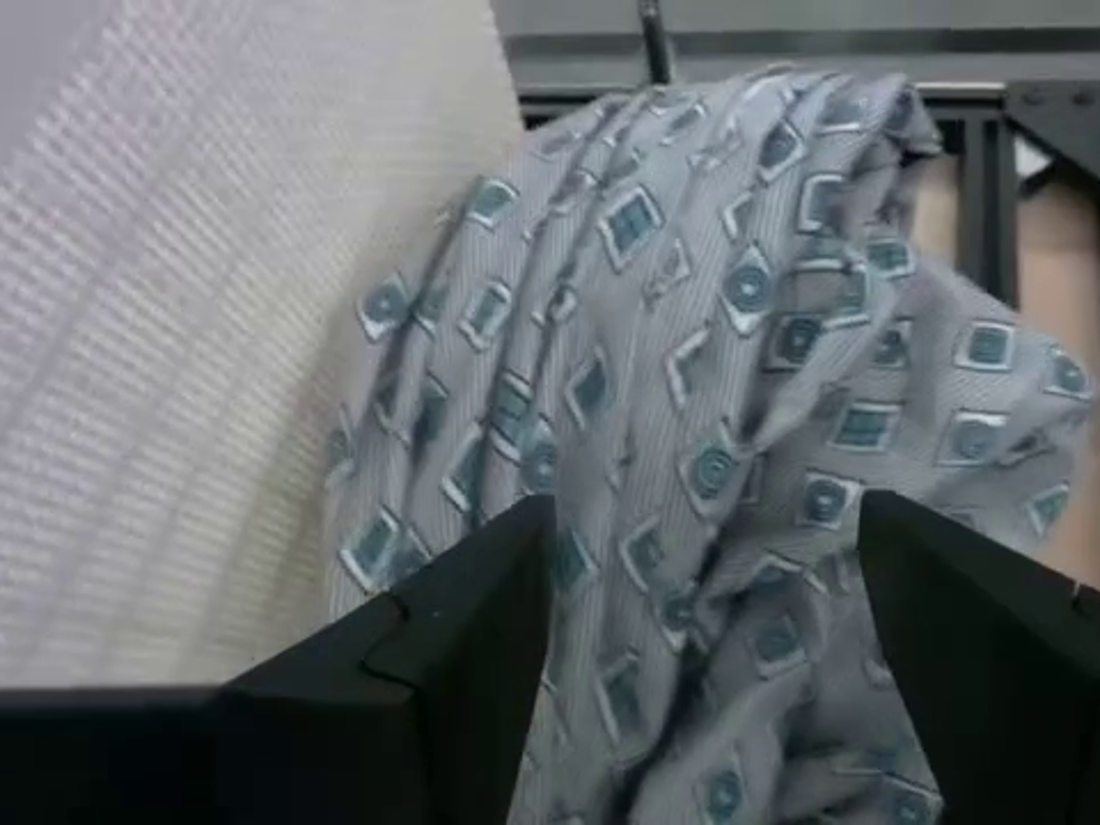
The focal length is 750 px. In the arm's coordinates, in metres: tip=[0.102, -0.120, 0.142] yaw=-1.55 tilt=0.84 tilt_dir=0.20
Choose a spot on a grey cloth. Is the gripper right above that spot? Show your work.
Grey cloth: pixel (704, 519)
Where the gripper would land: (771, 653)
Gap right in the picture ≈ -0.011 m
Gap up in the picture ≈ 0.025 m
Picture right, in the arm's axes = (cos(yaw), sin(yaw)) = (cos(-1.55), sin(-1.55)) = (0.021, -1.000)
Picture up, in the arm's axes = (-sin(yaw), cos(yaw)) = (1.000, 0.021)
Move = gap right × picture right + gap up × picture up = -0.011 × (0.021, -1.000) + 0.025 × (1.000, 0.021) = (0.025, 0.012) m
Target = tip + move = (0.102, -0.120) + (0.025, 0.012) = (0.127, -0.108) m
Distance to move = √(0.025² + 0.012²) = 0.028 m
Lined up (within 0.02 m)? 0.028 ≥ 0.02, so no
